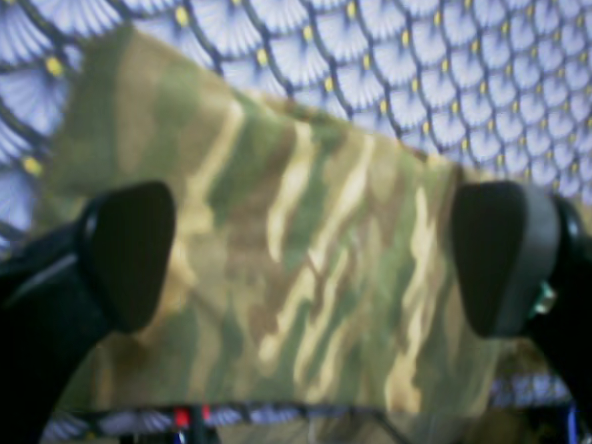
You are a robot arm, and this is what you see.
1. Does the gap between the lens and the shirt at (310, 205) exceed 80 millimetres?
yes
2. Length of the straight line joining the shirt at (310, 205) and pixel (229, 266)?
Straight line: 51 millimetres.
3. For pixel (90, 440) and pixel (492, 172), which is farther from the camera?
I'd go with pixel (492, 172).
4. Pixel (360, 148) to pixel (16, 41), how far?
Roughly 152 millimetres.
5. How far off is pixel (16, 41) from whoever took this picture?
142 millimetres from the camera.
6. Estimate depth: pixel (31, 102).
About 146 millimetres from the camera.
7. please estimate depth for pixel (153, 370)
Depth: 160 millimetres.
